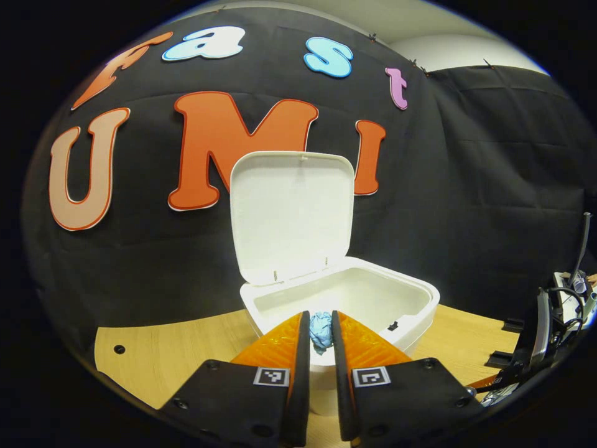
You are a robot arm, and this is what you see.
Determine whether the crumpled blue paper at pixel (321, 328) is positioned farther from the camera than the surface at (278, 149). no
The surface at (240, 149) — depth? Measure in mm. 333 millimeters
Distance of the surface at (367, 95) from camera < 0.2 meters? no
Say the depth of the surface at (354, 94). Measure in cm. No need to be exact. 40 centimeters
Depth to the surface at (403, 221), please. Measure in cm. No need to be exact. 50 centimeters
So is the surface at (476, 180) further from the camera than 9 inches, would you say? yes
